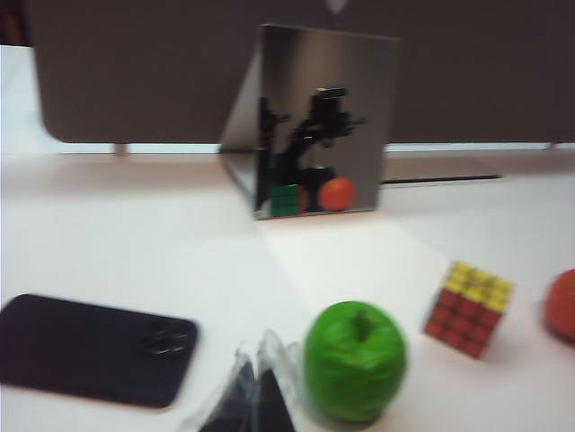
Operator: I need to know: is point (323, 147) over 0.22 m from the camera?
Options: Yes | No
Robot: Yes
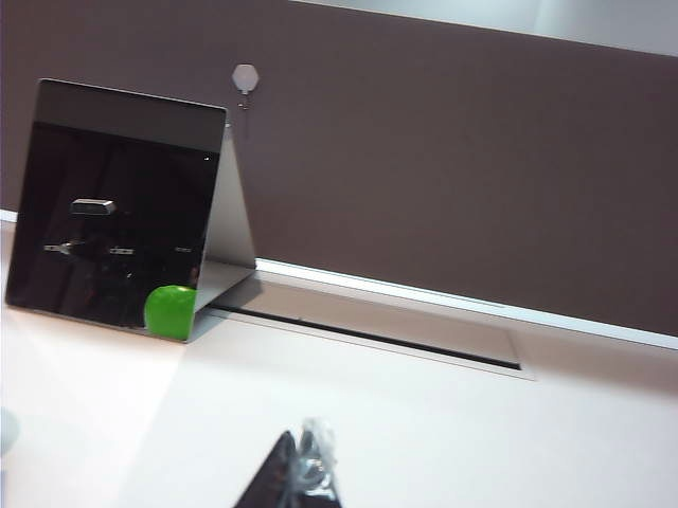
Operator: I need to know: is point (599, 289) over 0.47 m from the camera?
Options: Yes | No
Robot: Yes
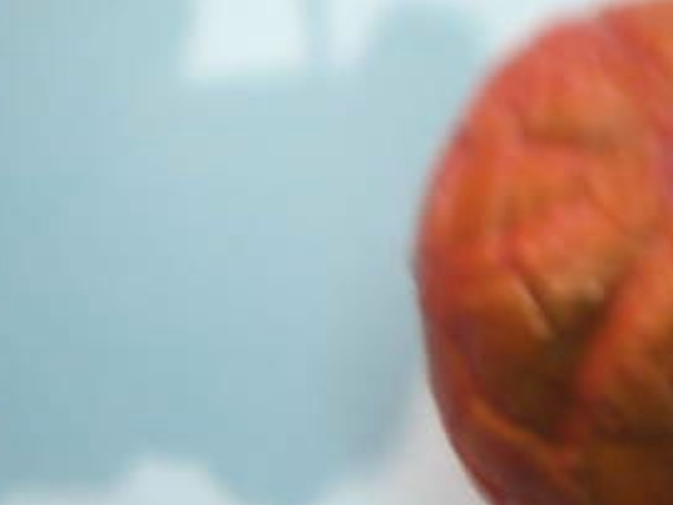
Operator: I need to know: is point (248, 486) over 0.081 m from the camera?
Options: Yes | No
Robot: Yes
